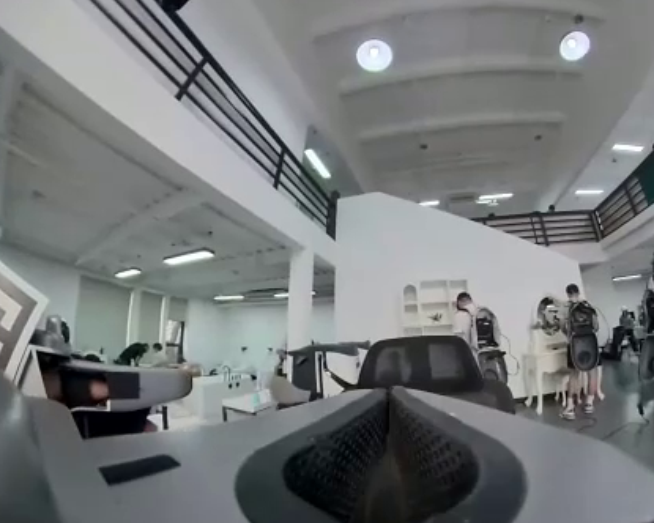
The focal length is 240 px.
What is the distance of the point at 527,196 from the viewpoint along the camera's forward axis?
539.9 cm

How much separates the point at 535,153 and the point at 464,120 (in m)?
2.31

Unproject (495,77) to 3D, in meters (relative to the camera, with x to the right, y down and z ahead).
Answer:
(3.308, -4.057, 3.527)

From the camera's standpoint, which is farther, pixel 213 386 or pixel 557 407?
pixel 213 386

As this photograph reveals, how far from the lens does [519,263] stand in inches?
110.15

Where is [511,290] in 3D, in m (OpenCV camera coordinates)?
(2.616, 0.417, 2.742)

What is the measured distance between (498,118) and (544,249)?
3.75 meters

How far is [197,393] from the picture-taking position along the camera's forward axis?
3843 millimetres

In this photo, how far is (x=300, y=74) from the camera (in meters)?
3.67

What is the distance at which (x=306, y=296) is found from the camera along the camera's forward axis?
337.2 centimetres

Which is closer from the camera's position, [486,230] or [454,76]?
[486,230]

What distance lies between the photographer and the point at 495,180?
569.1 cm

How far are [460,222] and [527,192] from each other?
14.594ft

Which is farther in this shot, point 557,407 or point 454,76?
point 454,76

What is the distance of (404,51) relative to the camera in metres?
3.69

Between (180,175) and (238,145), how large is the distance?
0.98 metres

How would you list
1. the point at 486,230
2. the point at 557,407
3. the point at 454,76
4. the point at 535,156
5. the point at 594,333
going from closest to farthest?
the point at 594,333
the point at 557,407
the point at 486,230
the point at 454,76
the point at 535,156

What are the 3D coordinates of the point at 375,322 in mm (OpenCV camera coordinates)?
(727, 937, 3536)

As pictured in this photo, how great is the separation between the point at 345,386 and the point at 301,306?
1317mm

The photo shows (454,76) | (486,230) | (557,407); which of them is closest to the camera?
(557,407)

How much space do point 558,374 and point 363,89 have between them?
6409 millimetres

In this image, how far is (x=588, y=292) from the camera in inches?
124.88

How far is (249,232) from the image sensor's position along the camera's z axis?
146.38 inches
